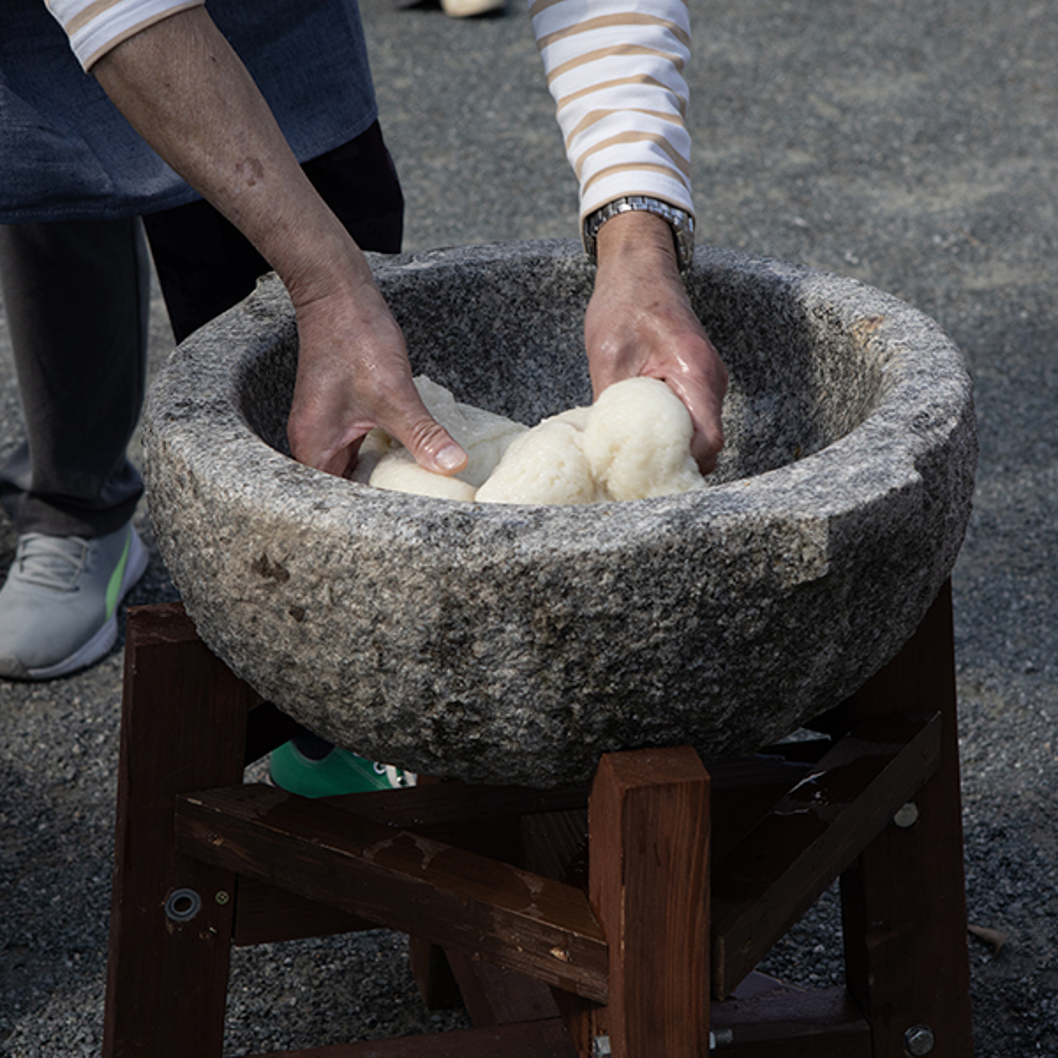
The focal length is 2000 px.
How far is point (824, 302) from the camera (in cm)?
141.1
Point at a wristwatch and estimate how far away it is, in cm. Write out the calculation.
Location: (649, 207)
Edges: (584, 219), (693, 231)
Apparent size = √((693 - 584)² + (231 - 219)²) = 110 px
Actual size ≈ 7.8 cm
Distance = focal length · actual size / apparent size = 2000 · 7.8 / 110 = 141.8 cm
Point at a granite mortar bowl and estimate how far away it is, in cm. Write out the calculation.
Location: (568, 581)
Edges: (166, 559), (970, 496)
Apparent size = √((970 - 166)² + (559 - 496)²) = 806 px
Actual size ≈ 46.8 cm
Distance = focal length · actual size / apparent size = 2000 · 46.8 / 806 = 116.1 cm
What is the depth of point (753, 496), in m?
1.141
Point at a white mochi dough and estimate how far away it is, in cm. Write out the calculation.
Location: (551, 450)
Edges: (357, 464), (688, 443)
Apparent size = √((688 - 357)² + (464 - 443)²) = 332 px
Actual size ≈ 21.4 cm
Distance = focal length · actual size / apparent size = 2000 · 21.4 / 332 = 128.9 cm
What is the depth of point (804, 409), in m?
1.450
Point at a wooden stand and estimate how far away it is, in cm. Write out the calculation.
Location: (549, 877)
Edges: (119, 863), (958, 891)
Apparent size = √((958 - 119)² + (891 - 863)²) = 839 px
Actual size ≈ 54.5 cm
Distance = focal length · actual size / apparent size = 2000 · 54.5 / 839 = 129.9 cm
